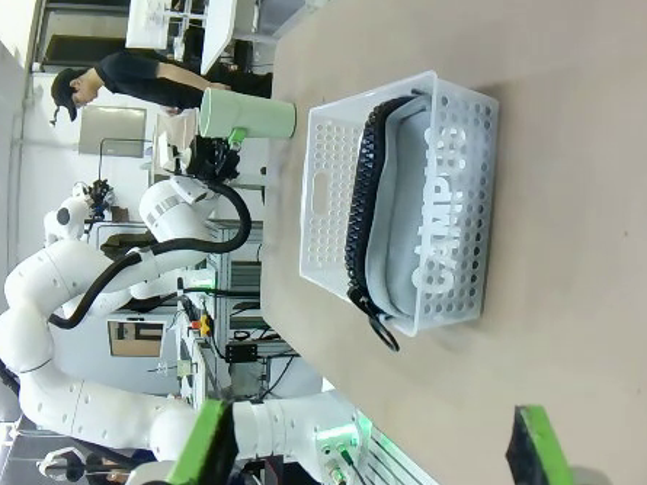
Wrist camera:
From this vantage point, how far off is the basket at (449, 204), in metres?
Roughly 0.413 metres from the viewpoint.
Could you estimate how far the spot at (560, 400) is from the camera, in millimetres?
The depth is 351 millimetres.
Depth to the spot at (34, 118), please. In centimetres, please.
It's roughly 516.4 centimetres from the lens.
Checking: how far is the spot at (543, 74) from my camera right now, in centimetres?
It's roughly 37.5 centimetres from the lens.
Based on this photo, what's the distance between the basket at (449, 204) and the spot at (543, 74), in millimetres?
Around 129 millimetres, point to point.
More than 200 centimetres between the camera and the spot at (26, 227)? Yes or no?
Yes.
